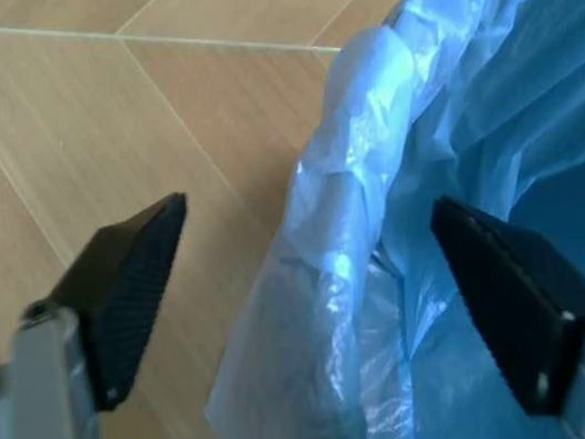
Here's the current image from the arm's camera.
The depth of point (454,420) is 268 mm.
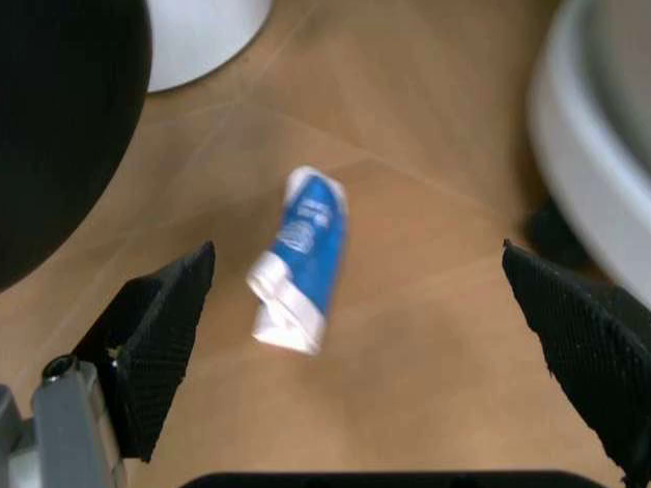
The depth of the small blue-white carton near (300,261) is 288 mm.
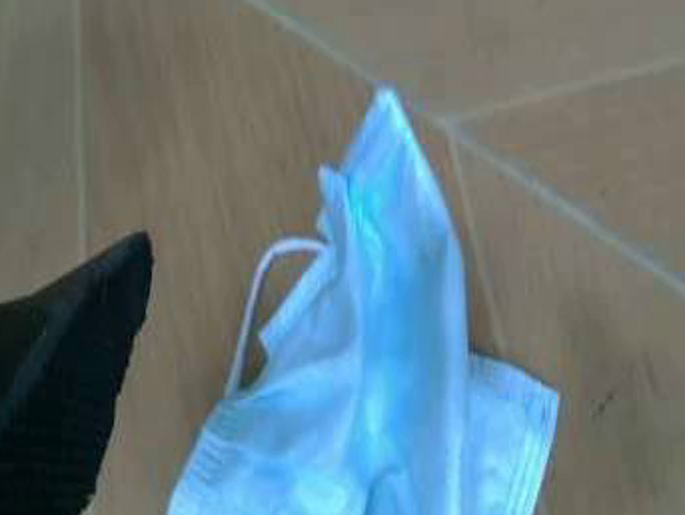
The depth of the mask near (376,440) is 184 mm.
